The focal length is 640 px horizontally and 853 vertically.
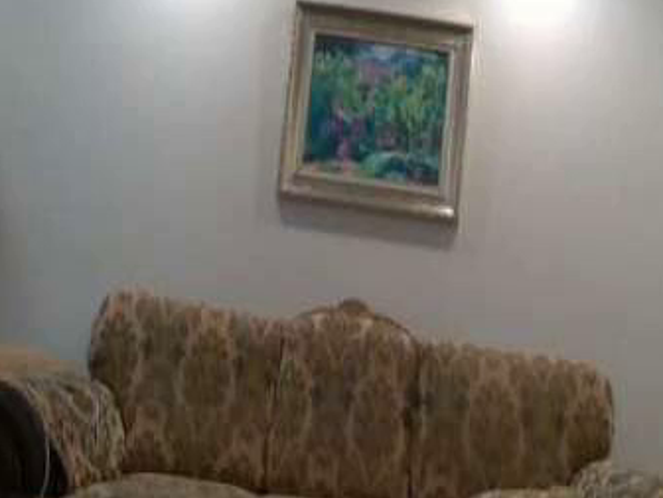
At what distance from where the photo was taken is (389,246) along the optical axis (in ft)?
9.31

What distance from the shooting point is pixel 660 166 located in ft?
9.25

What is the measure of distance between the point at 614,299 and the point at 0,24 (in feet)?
9.53

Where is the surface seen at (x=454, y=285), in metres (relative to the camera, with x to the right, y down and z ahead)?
(0.541, 0.122, 2.800)

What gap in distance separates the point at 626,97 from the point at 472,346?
1.14 m

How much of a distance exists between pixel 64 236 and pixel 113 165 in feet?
1.06

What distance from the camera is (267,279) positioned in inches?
112.04

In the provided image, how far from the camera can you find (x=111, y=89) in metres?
2.98

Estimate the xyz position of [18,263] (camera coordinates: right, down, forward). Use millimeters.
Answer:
(-1392, 54, 2896)

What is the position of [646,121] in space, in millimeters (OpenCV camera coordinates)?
(1394, -419, 2846)

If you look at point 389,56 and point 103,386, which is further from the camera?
point 389,56

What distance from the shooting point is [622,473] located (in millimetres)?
2040

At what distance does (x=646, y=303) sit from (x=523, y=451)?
34.06 inches

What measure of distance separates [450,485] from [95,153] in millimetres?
1896

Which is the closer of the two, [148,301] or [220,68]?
[148,301]

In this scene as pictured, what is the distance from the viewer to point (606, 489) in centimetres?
201.1

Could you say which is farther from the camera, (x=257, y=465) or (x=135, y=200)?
(x=135, y=200)

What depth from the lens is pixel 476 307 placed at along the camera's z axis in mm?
2783

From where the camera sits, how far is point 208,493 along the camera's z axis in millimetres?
2101

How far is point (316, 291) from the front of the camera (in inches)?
111.38

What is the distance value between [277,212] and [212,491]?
1072mm
